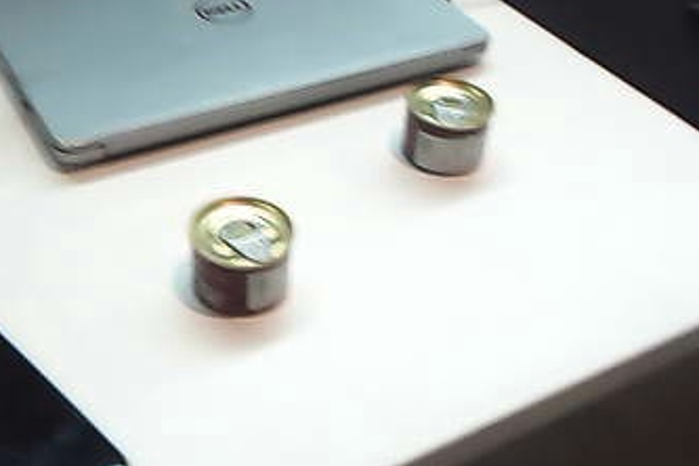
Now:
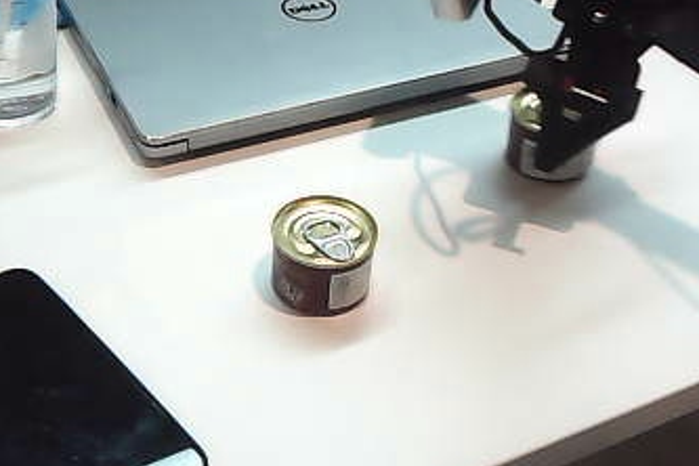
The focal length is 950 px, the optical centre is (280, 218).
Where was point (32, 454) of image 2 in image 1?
out of view
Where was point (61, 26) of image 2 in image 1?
out of view
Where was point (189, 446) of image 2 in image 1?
[110, 453]
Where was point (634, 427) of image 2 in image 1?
[546, 411]
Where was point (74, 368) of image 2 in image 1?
out of view
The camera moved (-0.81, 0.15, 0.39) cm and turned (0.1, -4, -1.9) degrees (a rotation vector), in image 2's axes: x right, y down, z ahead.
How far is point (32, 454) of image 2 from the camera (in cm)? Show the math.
Match in image 1: out of view, so can't triangulate
Estimated depth: about 40.9 cm
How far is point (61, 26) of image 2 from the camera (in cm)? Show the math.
Match in image 1: out of view, so can't triangulate
Estimated depth: about 70.2 cm
